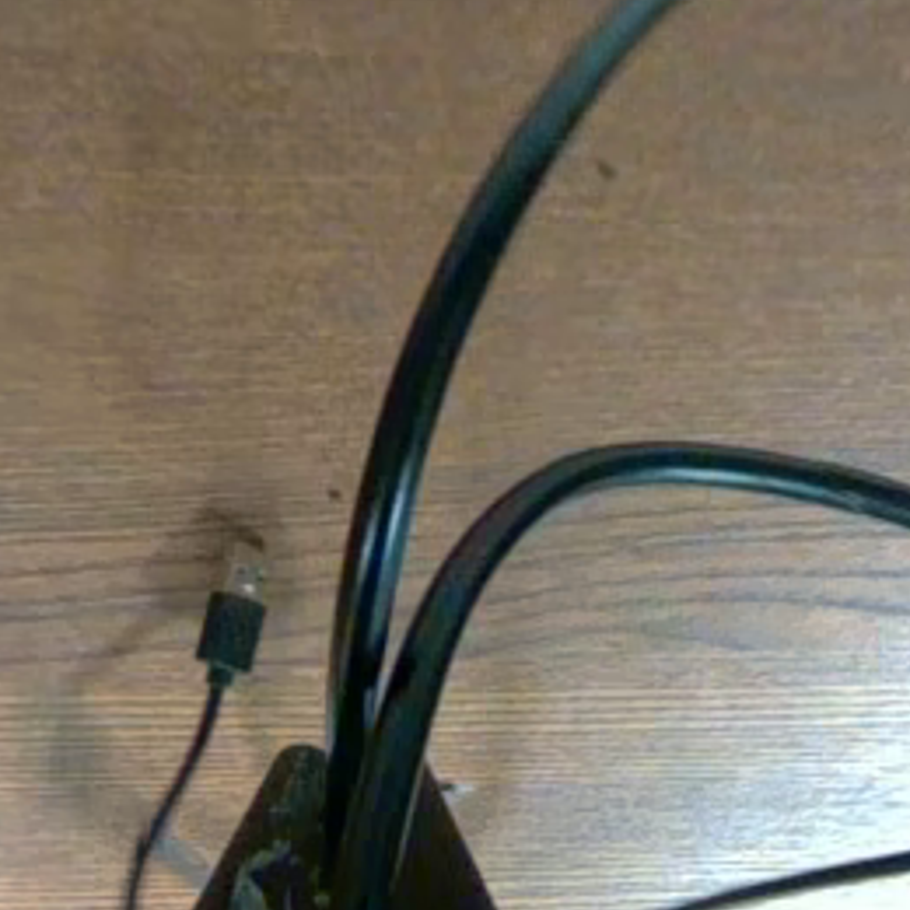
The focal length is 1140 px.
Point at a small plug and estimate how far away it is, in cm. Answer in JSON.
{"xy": [239, 596], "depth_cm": 27.3}
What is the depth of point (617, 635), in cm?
28.4
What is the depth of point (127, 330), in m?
0.27
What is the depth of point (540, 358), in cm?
27.7
